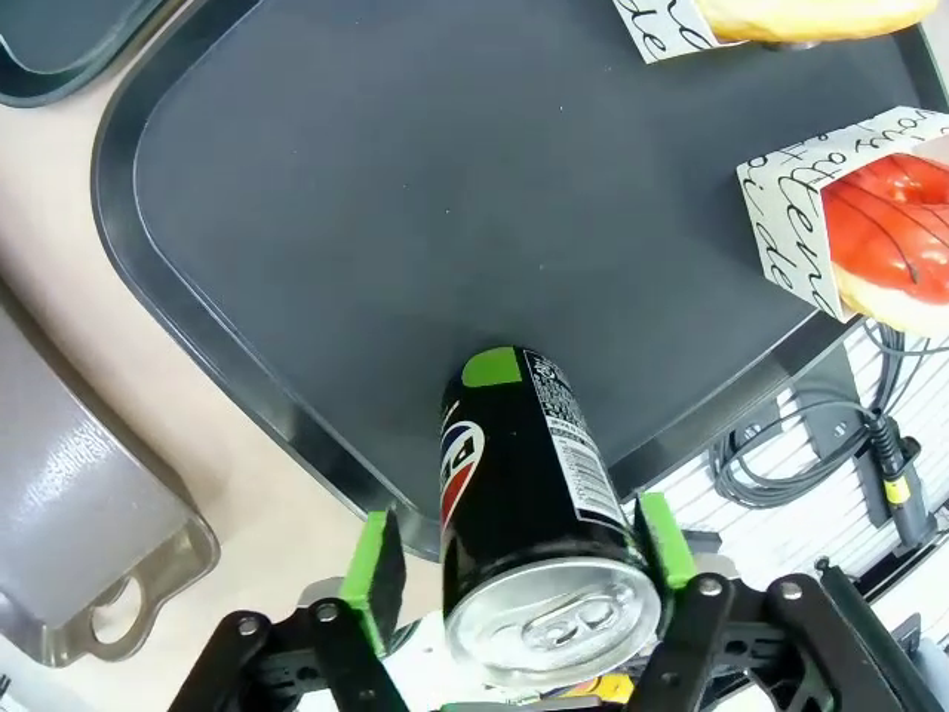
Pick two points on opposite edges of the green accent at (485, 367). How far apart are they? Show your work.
Physical size ≈ 2.1 cm
Edge pixels: (463, 370), (518, 363)
Size in the image = √((518 - 463)² + (370 - 363)²) = 55 px
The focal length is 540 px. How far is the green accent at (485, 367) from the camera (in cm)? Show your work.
Distance from the camera = focal length · physical size / size in the image = 540 · 2.1 / 55 = 20.6 cm
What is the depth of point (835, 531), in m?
0.503
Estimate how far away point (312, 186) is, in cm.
17.7
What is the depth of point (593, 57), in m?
0.164
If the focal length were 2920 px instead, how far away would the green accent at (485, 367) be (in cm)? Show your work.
Distance from the camera = focal length · physical size / size in the image = 2920 · 2.1 / 55 = 111.5 cm
